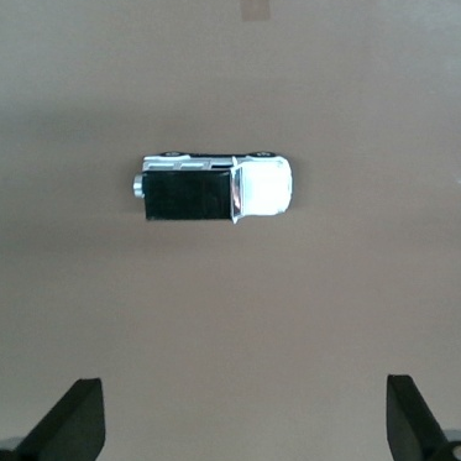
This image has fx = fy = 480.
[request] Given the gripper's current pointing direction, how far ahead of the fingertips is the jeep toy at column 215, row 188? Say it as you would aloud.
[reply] Twenty-three centimetres
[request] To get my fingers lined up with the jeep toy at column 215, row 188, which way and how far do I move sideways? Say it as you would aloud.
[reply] Left by four centimetres
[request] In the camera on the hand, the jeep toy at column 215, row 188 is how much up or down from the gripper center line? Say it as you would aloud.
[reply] Up by six centimetres
